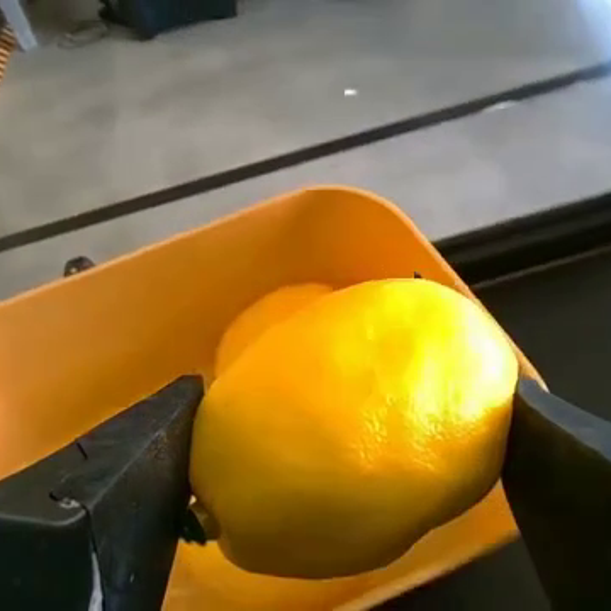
is the lemon thinner than 100 mm across
[1] No [2] Yes
[2]
Compare the depth of the lemon and the yellow basket; which is closer to the camera?
[1] the yellow basket [2] the lemon
[2]
Compute the real length of the lemon.
[1] 104 mm [2] 62 mm [3] 37 mm [4] 174 mm
[2]
